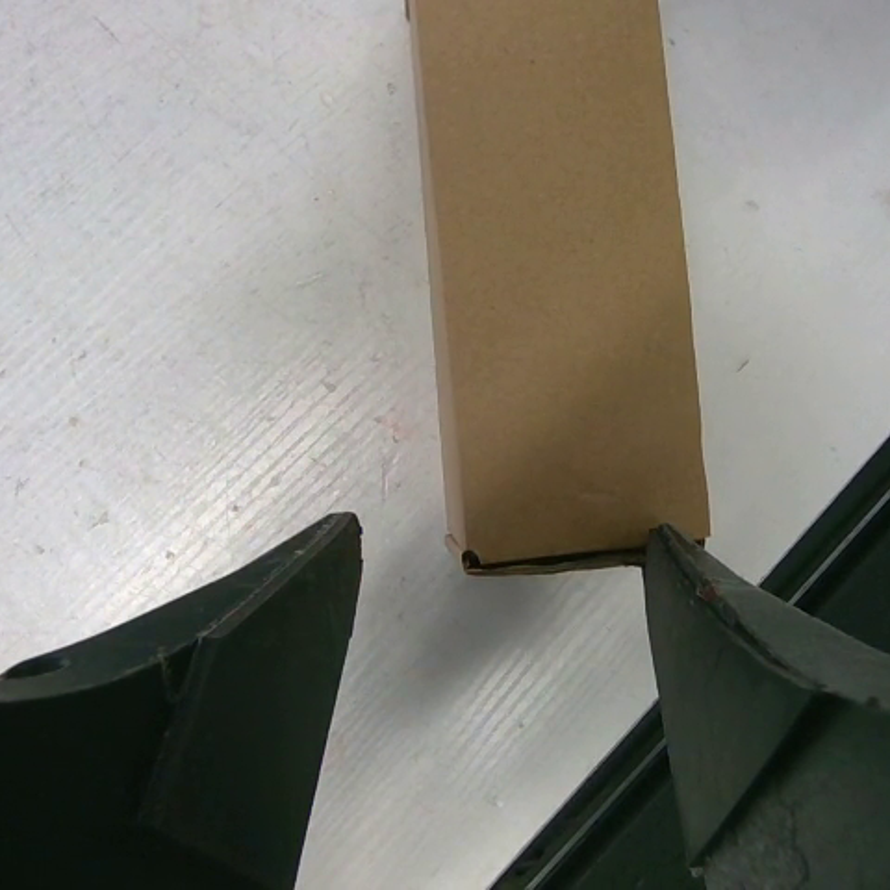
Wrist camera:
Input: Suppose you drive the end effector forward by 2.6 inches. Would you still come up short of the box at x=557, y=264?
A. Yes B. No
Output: B
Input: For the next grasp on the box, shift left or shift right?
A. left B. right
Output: B
